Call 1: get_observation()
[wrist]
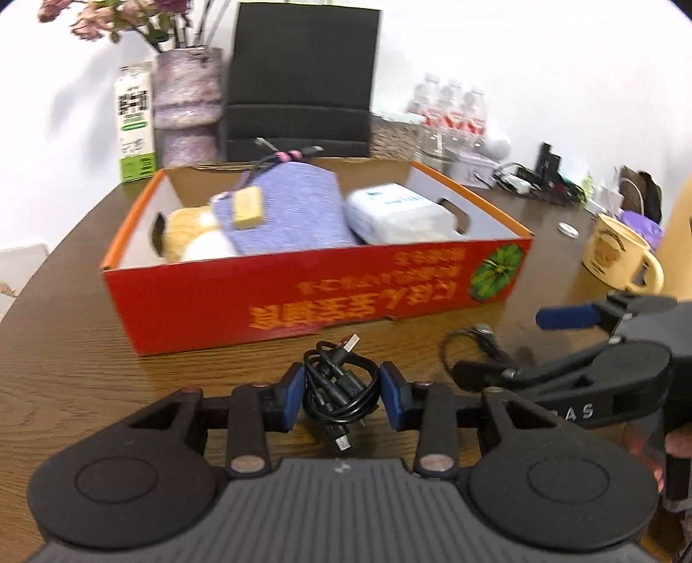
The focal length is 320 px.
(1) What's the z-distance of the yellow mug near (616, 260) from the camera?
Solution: roughly 32.6 cm
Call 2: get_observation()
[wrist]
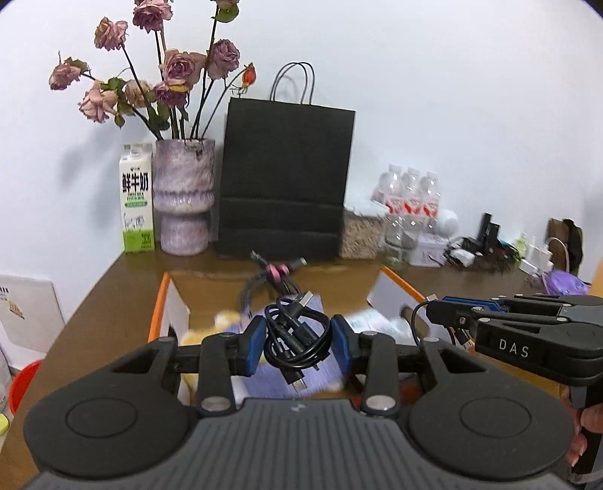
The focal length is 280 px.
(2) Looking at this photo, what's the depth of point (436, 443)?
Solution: roughly 4.2 cm
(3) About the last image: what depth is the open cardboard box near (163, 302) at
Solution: roughly 28.6 cm
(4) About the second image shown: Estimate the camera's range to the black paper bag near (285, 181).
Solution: roughly 54.3 cm
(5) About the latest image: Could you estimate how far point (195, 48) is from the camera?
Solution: roughly 48.5 cm
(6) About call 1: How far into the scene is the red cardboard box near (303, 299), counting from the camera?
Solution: roughly 20.1 cm
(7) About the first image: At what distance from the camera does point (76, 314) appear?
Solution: roughly 21.2 cm
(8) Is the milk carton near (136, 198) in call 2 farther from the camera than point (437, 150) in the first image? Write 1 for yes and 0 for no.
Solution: 0
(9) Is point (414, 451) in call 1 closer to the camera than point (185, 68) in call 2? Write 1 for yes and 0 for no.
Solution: 1
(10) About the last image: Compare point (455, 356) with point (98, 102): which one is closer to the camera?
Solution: point (455, 356)
